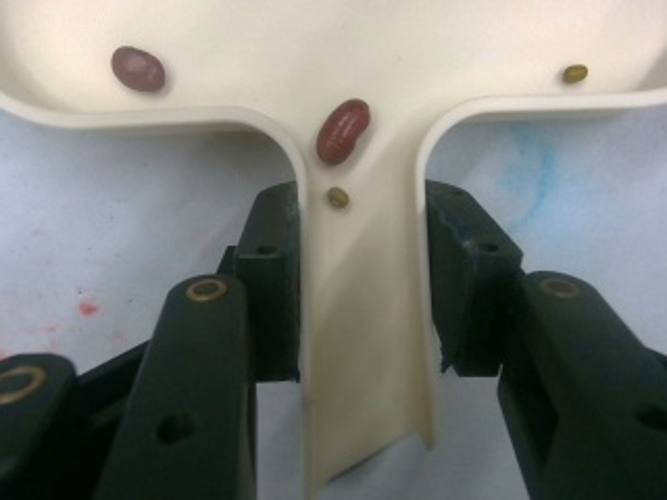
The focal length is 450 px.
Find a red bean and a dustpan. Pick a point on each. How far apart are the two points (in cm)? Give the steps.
Red bean: at (342, 132), depth ~ 9.6 cm
Dustpan: at (353, 334), depth ~ 10.0 cm
Offset in the image plane ~ 4.4 cm
Depth offset = 10.0 - 9.6 = 0.4 cm
Straight-line distance = sqrt(offset in the image plane**2 + depth offset**2) = sqrt(4.4**2 + 0.4**2) = 4.4 cm
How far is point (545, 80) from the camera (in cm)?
10.2
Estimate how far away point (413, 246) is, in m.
0.10
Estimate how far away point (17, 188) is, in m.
0.11
